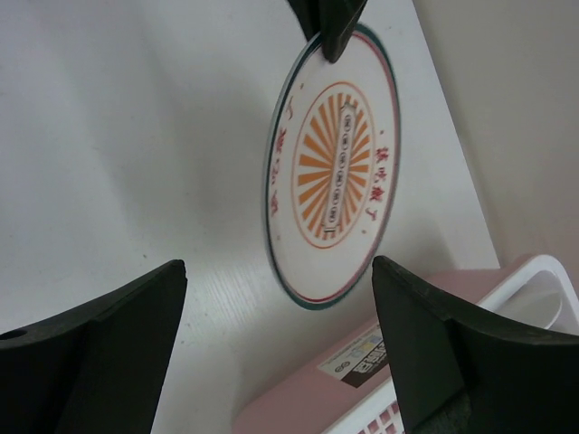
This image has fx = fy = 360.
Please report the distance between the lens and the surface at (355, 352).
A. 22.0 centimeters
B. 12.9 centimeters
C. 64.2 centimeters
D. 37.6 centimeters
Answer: D
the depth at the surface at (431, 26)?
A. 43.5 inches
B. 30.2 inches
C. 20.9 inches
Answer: C
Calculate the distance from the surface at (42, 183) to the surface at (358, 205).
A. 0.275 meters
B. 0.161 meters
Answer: A
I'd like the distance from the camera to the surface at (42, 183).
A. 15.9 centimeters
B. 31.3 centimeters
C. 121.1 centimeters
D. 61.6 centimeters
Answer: B
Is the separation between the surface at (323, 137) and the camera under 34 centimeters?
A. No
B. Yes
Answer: B
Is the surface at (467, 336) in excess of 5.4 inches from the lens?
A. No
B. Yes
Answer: A
